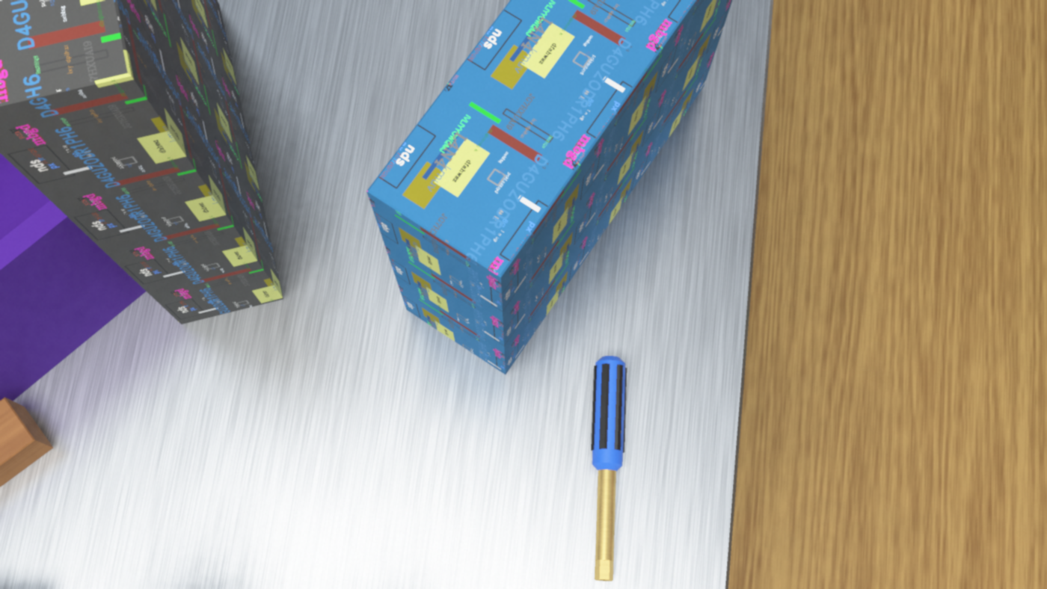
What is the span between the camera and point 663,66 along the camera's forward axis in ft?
1.74

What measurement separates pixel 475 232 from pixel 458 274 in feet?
0.13

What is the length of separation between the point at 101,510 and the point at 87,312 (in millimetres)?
102

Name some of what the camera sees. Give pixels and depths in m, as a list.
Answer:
- box [535, 158]: 0.487 m

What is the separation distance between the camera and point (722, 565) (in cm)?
62.0

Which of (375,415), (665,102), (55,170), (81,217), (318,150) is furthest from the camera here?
(318,150)

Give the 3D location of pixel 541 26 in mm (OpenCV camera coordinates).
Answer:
(8, -111, 503)

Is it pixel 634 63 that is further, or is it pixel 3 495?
pixel 3 495

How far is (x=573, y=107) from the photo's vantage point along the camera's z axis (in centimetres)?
49.3

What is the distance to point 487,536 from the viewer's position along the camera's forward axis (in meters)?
0.62

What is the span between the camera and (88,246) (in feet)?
1.89

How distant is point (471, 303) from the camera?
0.55 meters

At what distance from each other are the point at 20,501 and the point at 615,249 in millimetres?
339

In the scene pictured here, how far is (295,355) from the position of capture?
64.9 centimetres

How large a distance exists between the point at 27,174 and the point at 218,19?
26.2 cm

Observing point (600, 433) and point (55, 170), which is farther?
point (600, 433)

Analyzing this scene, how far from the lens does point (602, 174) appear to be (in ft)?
1.81

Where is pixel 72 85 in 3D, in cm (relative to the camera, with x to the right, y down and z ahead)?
(-14.7, -6.8, 39.7)
